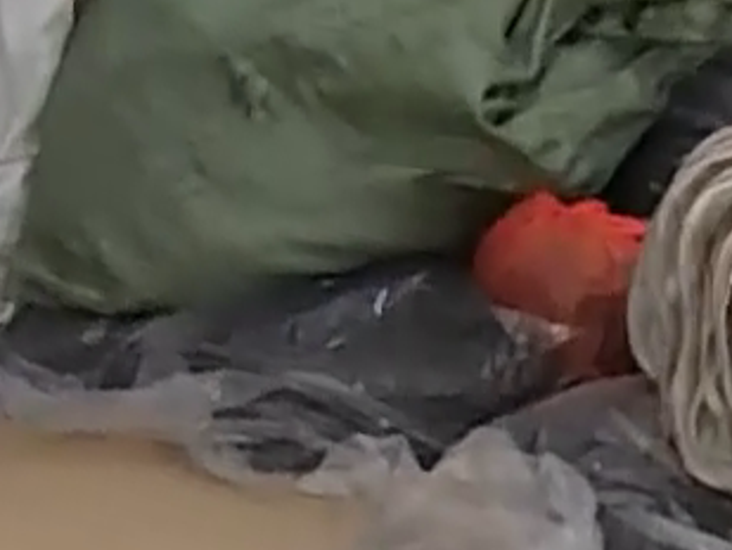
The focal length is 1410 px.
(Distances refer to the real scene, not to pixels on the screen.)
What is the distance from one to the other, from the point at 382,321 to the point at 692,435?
34.7cm

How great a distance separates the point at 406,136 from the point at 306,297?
7.11 inches

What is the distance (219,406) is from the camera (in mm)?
1246

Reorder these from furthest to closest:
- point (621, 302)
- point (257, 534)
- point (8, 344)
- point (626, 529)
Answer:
point (8, 344) → point (621, 302) → point (257, 534) → point (626, 529)

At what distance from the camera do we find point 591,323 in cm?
116.0

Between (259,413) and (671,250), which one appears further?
(259,413)

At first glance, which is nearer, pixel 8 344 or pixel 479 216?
pixel 479 216

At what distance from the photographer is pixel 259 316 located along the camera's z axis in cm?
130.1

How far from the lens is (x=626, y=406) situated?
1017mm

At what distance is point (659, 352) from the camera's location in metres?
1.111

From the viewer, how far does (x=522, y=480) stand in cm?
87.6

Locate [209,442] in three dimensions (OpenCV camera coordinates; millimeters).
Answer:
(-137, 146, 1237)

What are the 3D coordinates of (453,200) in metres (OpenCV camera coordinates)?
(0.073, -0.062, 1.177)

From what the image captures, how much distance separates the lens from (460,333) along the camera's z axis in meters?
1.223

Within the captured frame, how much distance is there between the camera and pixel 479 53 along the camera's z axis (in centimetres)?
133.4

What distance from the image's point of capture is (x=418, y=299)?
1.228 meters

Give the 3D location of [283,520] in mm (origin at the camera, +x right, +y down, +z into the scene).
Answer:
(-60, 178, 1036)

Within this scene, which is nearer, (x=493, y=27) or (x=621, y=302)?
(x=621, y=302)

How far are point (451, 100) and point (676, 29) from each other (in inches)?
9.39

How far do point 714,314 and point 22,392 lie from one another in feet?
2.182

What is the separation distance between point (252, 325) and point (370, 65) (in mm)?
267

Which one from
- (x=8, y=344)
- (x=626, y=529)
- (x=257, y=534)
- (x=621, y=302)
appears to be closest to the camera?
(x=626, y=529)

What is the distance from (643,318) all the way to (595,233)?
0.076 meters
